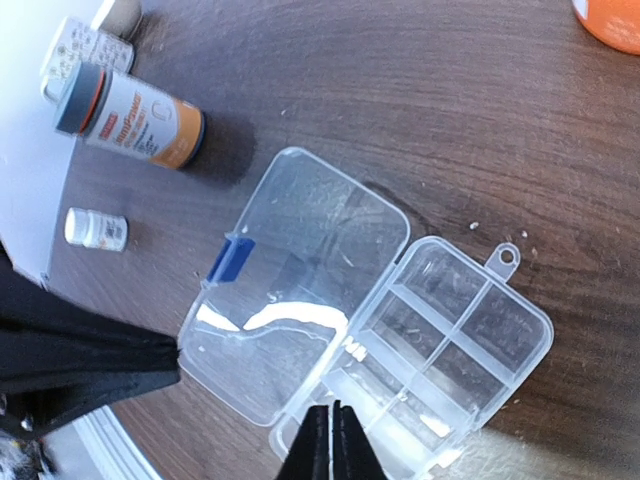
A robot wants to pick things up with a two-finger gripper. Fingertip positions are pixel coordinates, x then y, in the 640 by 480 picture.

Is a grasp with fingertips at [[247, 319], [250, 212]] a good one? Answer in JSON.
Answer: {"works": true}

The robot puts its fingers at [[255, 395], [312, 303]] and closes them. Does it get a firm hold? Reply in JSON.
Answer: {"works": false, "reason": "misses"}

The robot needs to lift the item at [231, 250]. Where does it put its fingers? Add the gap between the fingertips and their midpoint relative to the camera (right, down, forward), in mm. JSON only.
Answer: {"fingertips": [[239, 304], [269, 221]], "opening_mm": 49, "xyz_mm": [-38, 14, 179]}

